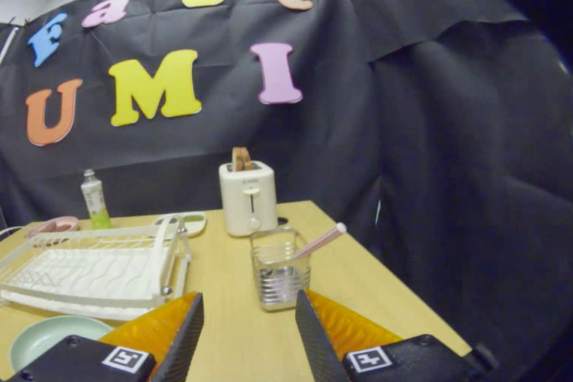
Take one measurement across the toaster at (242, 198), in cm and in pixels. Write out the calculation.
Actual span ≈ 12.0 cm
Endpoints: (222, 201), (275, 195)
Apparent span = √((275 - 222)² + (201 - 195)²) = 53 px
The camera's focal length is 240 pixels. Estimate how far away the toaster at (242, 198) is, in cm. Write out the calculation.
Distance from the camera = focal length × actual span / apparent span = 240 × 12.0 / 53 = 54.3 cm
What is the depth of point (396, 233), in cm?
83.0
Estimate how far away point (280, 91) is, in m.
0.787
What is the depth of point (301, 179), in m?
0.899
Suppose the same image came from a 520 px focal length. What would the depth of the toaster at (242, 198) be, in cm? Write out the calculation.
Distance from the camera = focal length × actual span / apparent span = 520 × 12.0 / 53 = 117.7 cm
